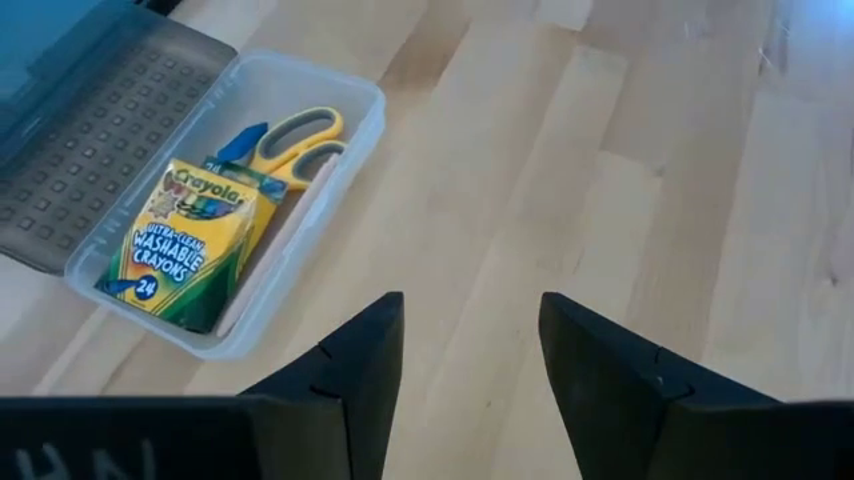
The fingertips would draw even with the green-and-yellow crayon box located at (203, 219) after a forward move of 17 centimeters.
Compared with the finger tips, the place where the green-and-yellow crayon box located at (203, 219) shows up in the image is higher.
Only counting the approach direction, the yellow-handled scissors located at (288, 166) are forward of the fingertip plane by 23 centimeters.
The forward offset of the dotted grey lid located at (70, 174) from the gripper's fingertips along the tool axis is 24 centimeters.
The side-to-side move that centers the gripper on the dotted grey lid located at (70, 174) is 30 centimeters left.
